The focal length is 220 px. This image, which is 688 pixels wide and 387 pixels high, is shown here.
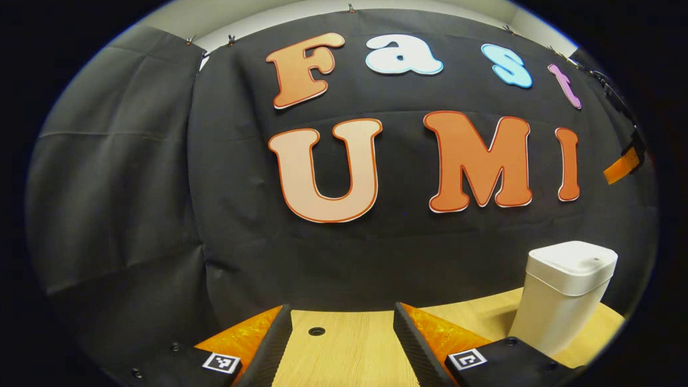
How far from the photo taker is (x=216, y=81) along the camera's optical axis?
2.031 ft

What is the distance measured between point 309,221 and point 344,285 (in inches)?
10.90

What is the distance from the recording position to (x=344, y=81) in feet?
1.92

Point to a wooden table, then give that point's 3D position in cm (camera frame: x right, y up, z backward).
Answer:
(340, 370), at (-0.5, -50.2, -35.3)

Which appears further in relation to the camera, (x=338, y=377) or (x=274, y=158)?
(x=274, y=158)

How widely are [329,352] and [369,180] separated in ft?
1.92

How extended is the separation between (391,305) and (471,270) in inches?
12.27

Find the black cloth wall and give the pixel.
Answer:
(135, 191)

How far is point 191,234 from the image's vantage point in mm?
591

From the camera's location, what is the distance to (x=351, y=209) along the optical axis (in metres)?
0.62

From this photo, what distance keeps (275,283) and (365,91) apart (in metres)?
0.81

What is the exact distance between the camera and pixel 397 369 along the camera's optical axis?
13.18 inches

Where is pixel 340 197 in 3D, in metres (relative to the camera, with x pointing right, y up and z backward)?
(-0.010, -0.014, -0.621)

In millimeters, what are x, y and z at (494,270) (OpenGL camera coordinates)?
(528, -283, -550)

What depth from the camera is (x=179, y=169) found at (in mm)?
571

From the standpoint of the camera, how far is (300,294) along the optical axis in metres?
0.69

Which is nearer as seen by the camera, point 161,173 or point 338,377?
point 338,377

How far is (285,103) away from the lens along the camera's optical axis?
0.63 meters
